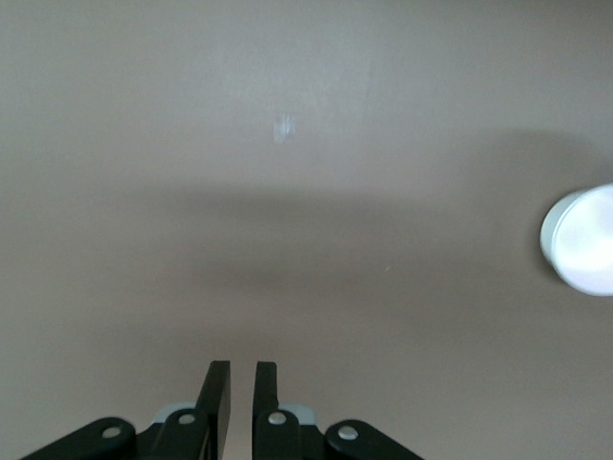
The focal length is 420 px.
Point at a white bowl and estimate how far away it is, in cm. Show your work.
Location: (577, 226)
Edge pixels: (576, 193), (576, 288)
Span in pixels = 288 − 193 = 95 px
Actual span ≈ 11.2 cm
Distance = focal length × actual span / span in pixels = 420 × 11.2 / 95 = 49.5 cm
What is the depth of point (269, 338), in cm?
55.7
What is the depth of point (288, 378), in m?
0.571
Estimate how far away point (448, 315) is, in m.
0.534
